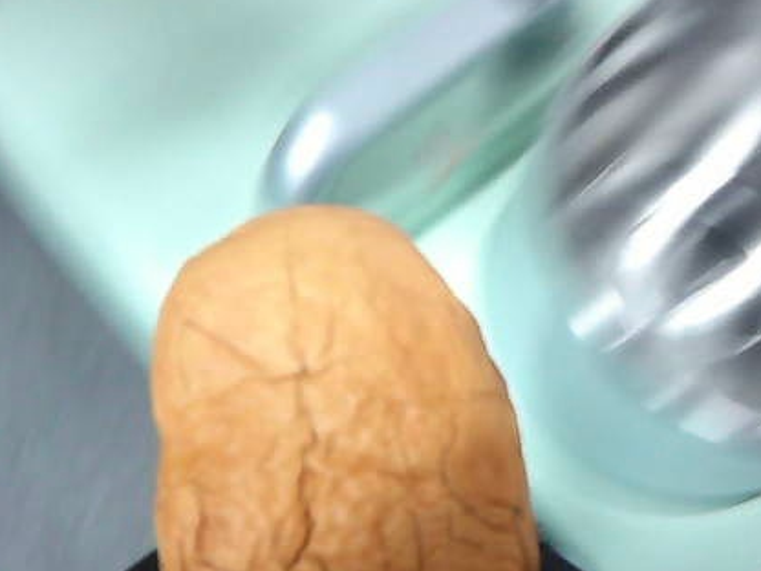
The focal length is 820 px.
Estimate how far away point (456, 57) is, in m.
0.271
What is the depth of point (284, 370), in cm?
9.6
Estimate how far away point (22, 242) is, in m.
0.380
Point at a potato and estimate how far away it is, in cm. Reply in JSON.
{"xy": [346, 535], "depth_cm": 9.1}
